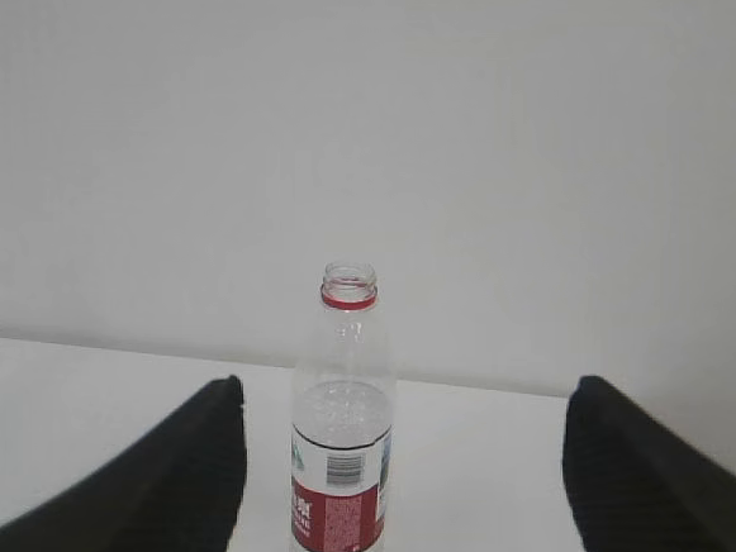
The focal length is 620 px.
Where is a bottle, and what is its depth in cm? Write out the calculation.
Pixel: (345, 381)
Edges: (293, 424), (390, 427)
Size in the image = √((390 - 293)² + (427 - 424)²) = 97 px
Actual size ≈ 5.7 cm
Depth = focal length · actual size / size in the image = 620 · 5.7 / 97 = 36.4 cm
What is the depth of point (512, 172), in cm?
54.0
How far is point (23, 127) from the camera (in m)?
0.558
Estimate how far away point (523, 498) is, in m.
0.496
